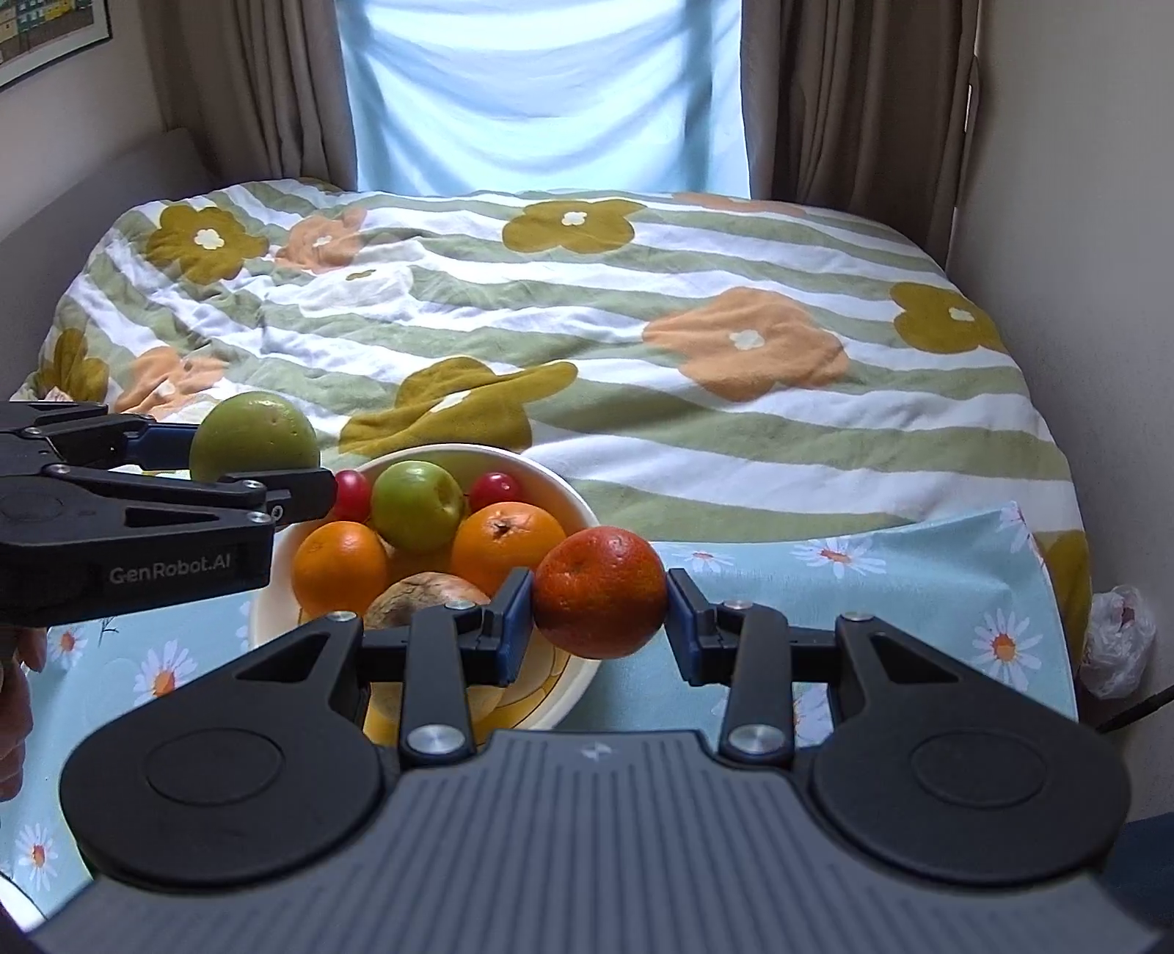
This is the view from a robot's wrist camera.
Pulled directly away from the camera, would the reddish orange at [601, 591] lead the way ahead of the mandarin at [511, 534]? No
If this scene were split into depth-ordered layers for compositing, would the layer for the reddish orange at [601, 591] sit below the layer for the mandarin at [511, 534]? No
